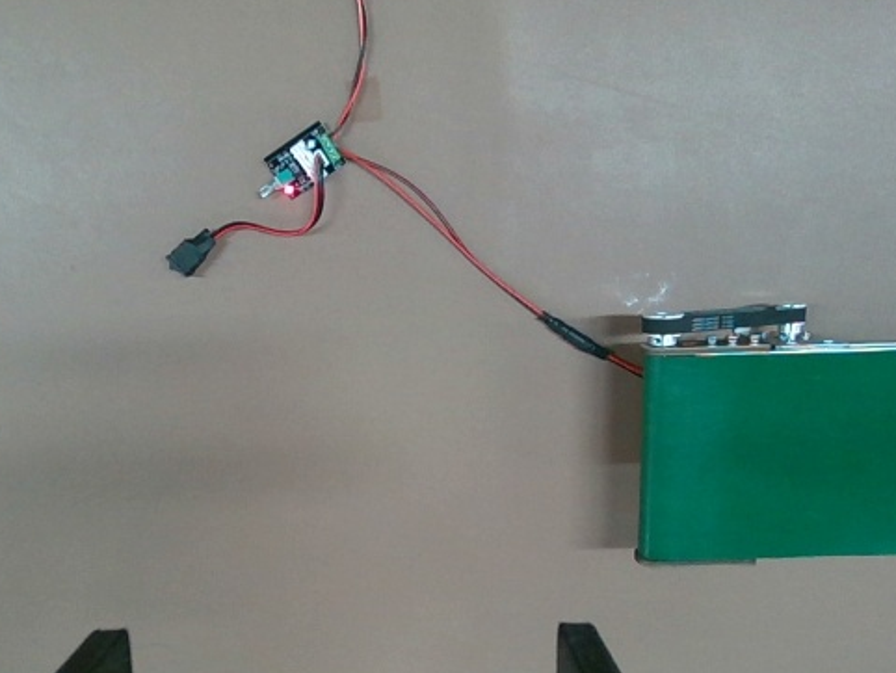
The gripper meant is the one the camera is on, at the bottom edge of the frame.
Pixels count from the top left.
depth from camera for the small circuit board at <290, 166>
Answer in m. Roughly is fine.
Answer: 0.52 metres
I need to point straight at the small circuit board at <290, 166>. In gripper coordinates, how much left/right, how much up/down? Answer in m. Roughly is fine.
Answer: Left: 0.06 metres / up: 0.18 metres
